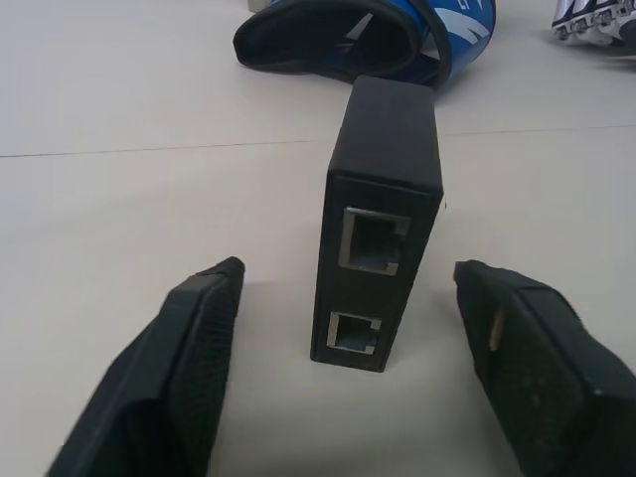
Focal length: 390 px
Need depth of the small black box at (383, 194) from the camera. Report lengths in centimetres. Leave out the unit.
7

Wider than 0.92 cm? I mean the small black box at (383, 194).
yes

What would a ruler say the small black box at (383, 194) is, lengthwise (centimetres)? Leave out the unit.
8

